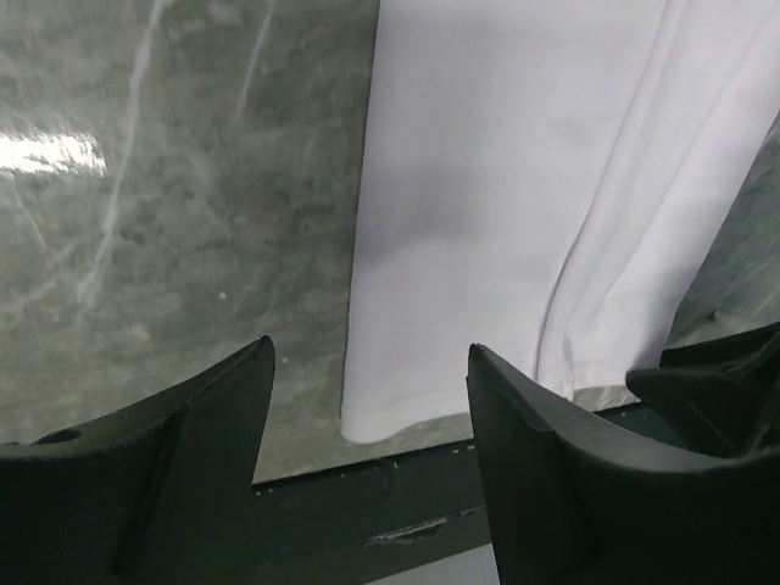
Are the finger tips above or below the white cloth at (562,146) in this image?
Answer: below
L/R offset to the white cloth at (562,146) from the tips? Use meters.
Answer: right by 0.082 meters
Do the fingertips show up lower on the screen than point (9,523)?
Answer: no
